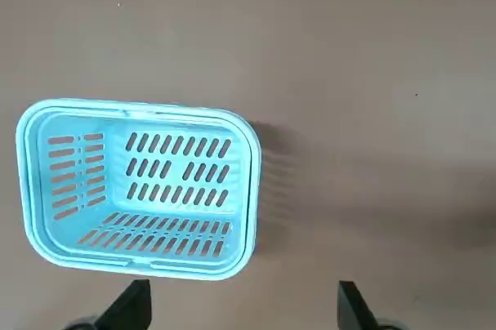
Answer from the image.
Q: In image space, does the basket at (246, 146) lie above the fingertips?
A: yes
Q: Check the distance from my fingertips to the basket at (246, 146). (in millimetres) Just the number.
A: 267
